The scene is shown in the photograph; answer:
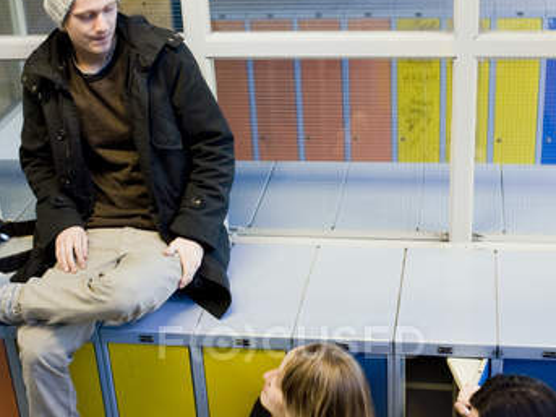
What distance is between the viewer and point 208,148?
306 centimetres

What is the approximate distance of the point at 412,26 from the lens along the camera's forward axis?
309 centimetres

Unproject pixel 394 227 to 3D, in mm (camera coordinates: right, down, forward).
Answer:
(393, 66, 3393)

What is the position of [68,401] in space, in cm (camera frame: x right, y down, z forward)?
(-61, 57, 295)

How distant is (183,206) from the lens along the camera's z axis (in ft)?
10.1

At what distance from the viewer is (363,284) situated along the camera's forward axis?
3.16m

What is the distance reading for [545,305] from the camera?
298cm

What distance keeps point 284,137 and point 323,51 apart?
0.36 meters

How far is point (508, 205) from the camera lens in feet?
10.9

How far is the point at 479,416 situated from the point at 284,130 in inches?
48.5

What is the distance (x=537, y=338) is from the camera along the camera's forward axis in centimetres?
283

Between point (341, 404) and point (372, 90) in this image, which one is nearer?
point (341, 404)

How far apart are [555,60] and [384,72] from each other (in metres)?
0.51

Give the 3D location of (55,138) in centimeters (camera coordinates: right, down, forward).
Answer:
(-67, -21, 305)

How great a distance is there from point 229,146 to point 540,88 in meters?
0.97

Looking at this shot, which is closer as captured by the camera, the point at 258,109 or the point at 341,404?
the point at 341,404

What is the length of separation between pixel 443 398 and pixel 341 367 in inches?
19.3

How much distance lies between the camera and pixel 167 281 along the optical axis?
2.96 m

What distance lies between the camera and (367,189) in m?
3.40

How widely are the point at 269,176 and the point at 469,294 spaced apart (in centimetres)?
81

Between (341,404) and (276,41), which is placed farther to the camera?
(276,41)
